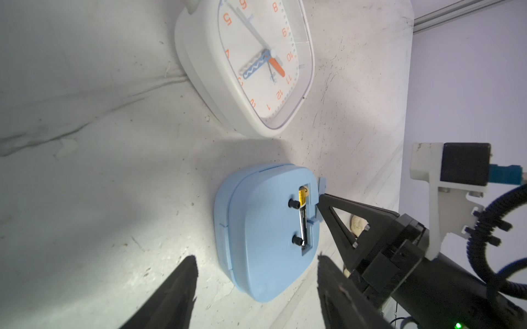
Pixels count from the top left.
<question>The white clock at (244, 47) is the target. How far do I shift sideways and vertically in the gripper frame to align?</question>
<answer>Left: 0.4 in; up: 3.8 in.</answer>
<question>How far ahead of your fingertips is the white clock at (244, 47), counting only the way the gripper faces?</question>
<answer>2.7 in.</answer>
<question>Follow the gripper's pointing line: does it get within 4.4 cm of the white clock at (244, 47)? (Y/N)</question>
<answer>N.</answer>
